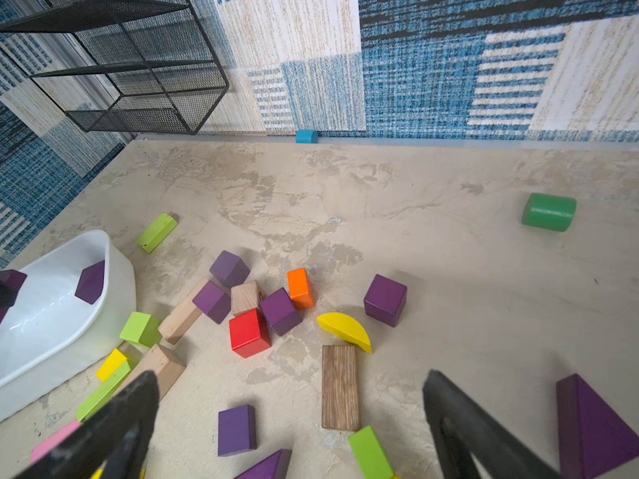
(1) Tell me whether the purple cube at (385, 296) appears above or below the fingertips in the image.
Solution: above
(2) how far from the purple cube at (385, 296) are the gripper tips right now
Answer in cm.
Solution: around 16.9 centimeters
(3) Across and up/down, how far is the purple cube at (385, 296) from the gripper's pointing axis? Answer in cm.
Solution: right by 8.2 centimeters, down by 6.5 centimeters
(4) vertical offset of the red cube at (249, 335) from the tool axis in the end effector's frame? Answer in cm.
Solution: down by 10.6 centimeters
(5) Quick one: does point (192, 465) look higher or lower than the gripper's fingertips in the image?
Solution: lower
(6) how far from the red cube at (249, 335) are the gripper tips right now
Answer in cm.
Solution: around 17.3 centimeters
